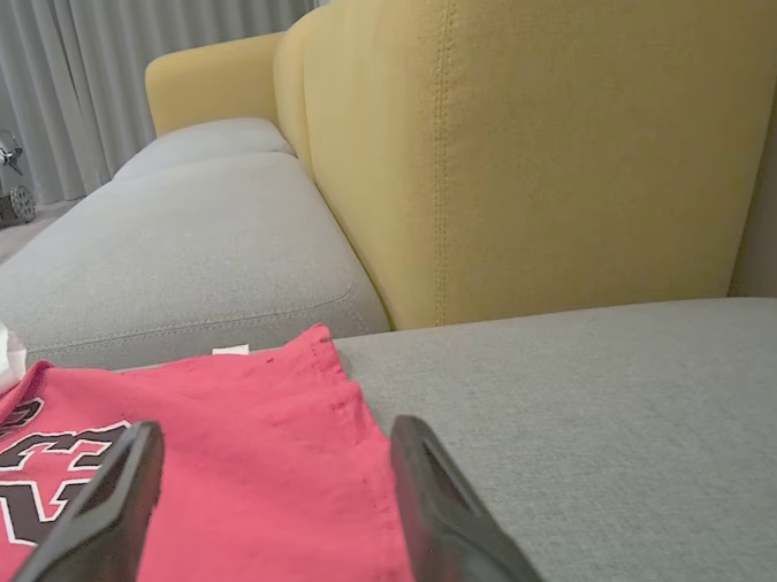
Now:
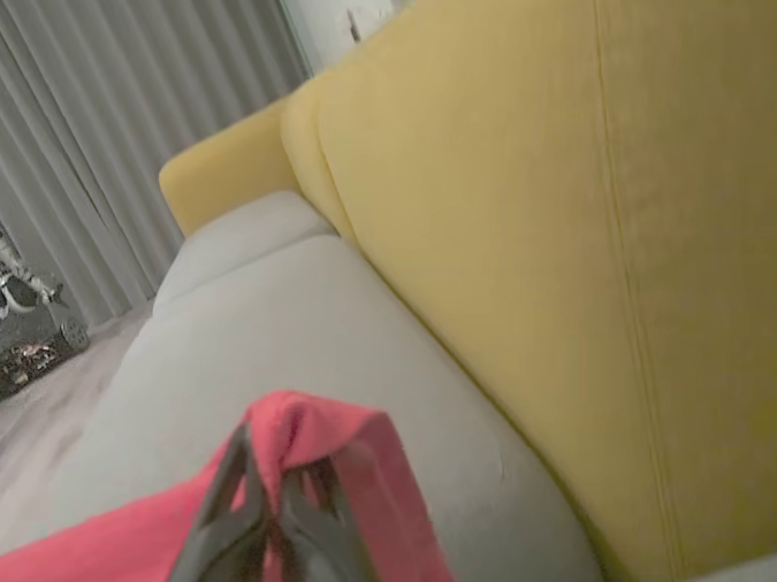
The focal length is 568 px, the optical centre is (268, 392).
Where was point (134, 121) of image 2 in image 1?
[135, 8]
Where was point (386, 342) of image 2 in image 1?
[301, 214]
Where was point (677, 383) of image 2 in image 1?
[457, 219]
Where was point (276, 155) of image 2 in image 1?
[264, 82]
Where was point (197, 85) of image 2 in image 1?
out of view
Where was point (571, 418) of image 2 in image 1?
[400, 256]
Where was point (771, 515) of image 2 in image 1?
hidden
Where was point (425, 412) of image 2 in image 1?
[310, 249]
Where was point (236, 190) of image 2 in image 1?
[218, 105]
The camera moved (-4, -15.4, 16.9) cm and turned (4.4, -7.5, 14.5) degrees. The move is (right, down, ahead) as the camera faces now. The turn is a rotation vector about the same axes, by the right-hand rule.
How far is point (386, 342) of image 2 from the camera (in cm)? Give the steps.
In image 1: (301, 214)
Lens distortion: small
Corrected for the turn = (301, 214) rotated by (-4.4, 7.5, -14.5) degrees = (334, 247)
Disparity in y = 247 − 342 = -95 px
Pixels from centre = 247 − 392 = -145 px
Depth = (focal length × move down − pixels from centre × move ahead) ÷ disparity = (568 × (-15.4) − (-145) × 16.9) ÷ (-95) = (-8747.2 − (-2450.5)) ÷ (-95) = -6296.7 ÷ (-95) = 66.3 cm
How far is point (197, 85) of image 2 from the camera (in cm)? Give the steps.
In image 1: out of view, so can't triangulate
Depth ≈ 315.9 cm
